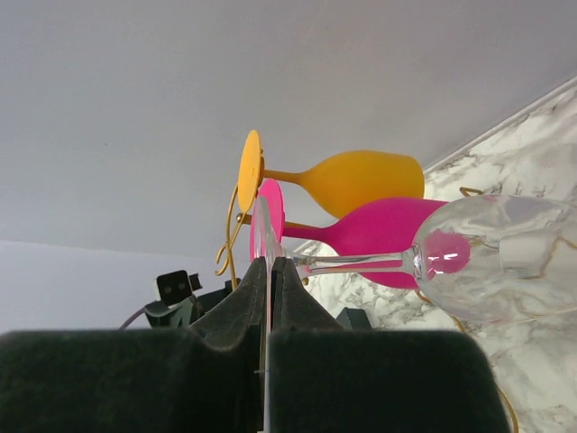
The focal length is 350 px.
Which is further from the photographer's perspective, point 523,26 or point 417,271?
point 523,26

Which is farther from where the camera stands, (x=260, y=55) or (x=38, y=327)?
(x=38, y=327)

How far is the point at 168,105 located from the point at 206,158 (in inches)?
5.27

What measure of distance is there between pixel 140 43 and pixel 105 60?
5.5 cm

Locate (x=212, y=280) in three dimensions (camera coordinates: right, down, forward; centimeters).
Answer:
(-24.8, 19.2, 111.1)

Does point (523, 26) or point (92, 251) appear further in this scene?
point (92, 251)

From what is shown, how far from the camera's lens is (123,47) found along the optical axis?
380 mm

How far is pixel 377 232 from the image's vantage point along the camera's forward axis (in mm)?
269

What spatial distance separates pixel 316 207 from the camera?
783mm

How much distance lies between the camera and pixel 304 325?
0.257 feet

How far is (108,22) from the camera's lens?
351 mm

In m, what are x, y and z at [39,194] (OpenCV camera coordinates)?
(-0.507, -0.050, 0.702)

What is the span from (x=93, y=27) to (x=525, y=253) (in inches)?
16.70

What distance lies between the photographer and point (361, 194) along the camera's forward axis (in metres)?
0.33

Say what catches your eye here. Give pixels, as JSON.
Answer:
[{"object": "clear wine glass", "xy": [487, 253]}]

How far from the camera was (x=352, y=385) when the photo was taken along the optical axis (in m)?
0.03

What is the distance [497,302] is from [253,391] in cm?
15.4

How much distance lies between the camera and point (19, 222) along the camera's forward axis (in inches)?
32.50
